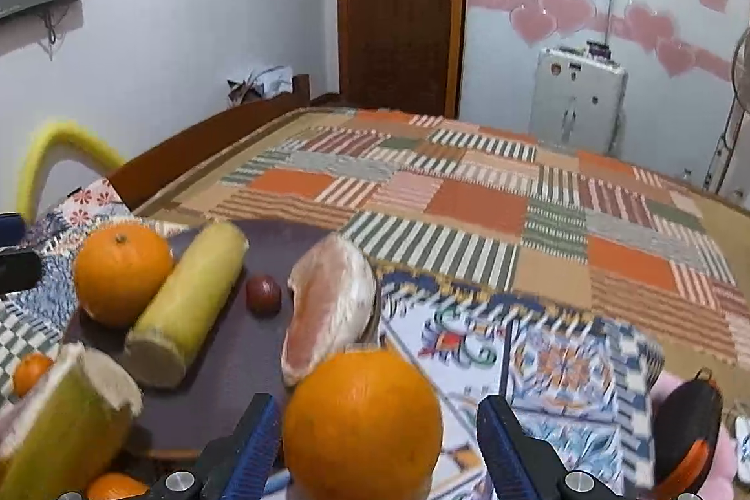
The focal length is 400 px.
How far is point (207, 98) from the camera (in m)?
1.543
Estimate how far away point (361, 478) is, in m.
0.116
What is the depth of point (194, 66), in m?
1.386
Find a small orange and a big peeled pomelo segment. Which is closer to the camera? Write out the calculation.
Small orange: at (33, 366), depth ≈ 16.4 cm
Big peeled pomelo segment: at (332, 284), depth ≈ 19.3 cm
Compare the depths: 16.4 < 19.3
Closer: small orange
